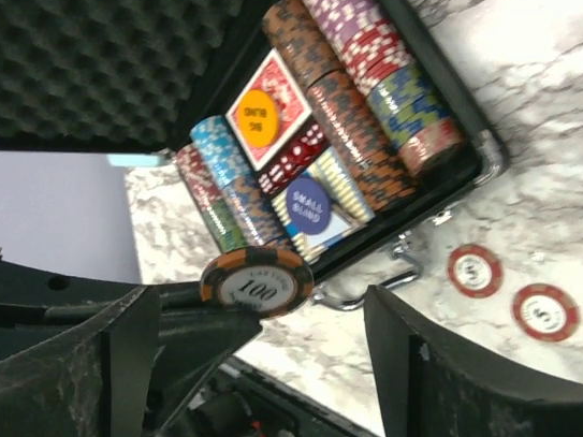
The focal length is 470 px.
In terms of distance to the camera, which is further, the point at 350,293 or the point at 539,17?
the point at 350,293

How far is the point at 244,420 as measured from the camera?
1.890 ft

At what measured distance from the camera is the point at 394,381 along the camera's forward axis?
11.5 cm

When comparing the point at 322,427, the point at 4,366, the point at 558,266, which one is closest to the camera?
the point at 4,366

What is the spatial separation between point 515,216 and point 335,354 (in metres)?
0.23

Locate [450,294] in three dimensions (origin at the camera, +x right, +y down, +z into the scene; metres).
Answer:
(0.120, 0.058, 0.354)

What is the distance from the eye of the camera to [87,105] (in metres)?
0.42

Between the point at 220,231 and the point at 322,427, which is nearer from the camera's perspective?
the point at 220,231

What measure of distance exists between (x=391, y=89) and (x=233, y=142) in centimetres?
19.2

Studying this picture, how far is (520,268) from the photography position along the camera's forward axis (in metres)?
0.31

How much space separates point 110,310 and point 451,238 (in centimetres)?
27.7

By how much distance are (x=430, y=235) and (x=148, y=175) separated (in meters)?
0.42

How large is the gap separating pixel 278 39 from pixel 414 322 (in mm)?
292

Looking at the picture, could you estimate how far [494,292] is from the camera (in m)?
0.33

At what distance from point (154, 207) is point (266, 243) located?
0.29 meters

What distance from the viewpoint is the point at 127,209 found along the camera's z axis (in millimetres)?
749

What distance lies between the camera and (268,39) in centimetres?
38.3

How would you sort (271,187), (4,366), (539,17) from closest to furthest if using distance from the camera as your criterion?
(4,366)
(539,17)
(271,187)

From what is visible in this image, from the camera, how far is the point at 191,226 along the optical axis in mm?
591

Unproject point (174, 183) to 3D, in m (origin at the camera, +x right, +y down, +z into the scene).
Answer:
(-0.150, -0.045, 0.597)

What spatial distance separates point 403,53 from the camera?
0.977 ft

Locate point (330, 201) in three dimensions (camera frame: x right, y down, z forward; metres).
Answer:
(0.030, -0.013, 0.366)

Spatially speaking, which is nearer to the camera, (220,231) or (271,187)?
(271,187)
